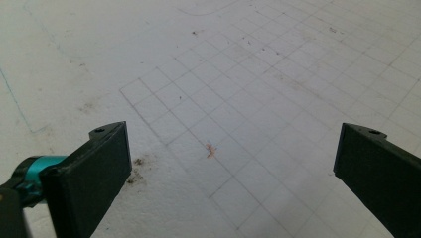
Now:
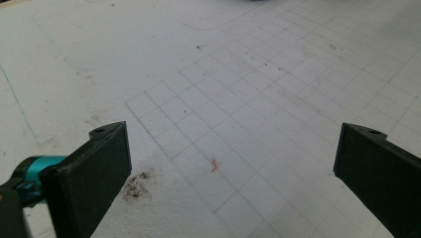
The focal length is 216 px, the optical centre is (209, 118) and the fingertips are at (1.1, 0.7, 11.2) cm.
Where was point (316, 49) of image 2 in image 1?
[315, 32]
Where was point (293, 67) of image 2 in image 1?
[291, 52]
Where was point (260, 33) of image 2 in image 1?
[258, 17]
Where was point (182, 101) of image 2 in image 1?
[177, 87]
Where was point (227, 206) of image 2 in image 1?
[223, 191]
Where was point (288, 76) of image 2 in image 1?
[286, 61]
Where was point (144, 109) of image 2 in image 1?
[139, 96]
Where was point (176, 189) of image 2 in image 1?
[171, 175]
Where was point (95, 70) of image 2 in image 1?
[89, 58]
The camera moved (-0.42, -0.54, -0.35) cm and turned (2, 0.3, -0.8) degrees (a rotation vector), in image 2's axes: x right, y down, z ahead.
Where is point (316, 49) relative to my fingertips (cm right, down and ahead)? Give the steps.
Same point in image 1: (315, 32)
Lens distortion: small
Without the rotation = (315, 32) rotated by (-2, -0.3, 0.8) degrees = (313, 42)
Parallax in y = 42 - 49 = -7 px, too small to triangulate
Depth ≈ 23.2 cm
Right of the camera = (x - centre x) * depth / focal length = (316 - 209) * 23.2 / 216 = 11.5 cm
Down from the camera = (y - centre y) * depth / focal length = (49 - 118) * 23.2 / 216 = -7.4 cm
Offset = (right, down, depth) - fingertips = (11.5, -7.4, 23.2) - (1.1, 0.7, 11.2) = (10.4, -8.1, 12.0) cm
Would the fingertips close on that exact spot? no
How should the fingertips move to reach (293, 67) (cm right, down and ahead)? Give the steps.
Same point in image 1: (291, 52)
Lens distortion: small
Without the rotation = (291, 52) rotated by (-2, -0.3, 0.8) degrees = (290, 61)
Parallax in y = 61 - 67 = -6 px, too small to triangulate
Depth ≈ 21.2 cm
Right of the camera = (x - centre x) * depth / focal length = (293 - 209) * 21.2 / 216 = 8.2 cm
Down from the camera = (y - centre y) * depth / focal length = (67 - 118) * 21.2 / 216 = -5.0 cm
Offset = (right, down, depth) - fingertips = (8.2, -5.0, 21.2) - (1.1, 0.7, 11.2) = (7.1, -5.7, 10.0) cm
Would the fingertips close on that exact spot? no
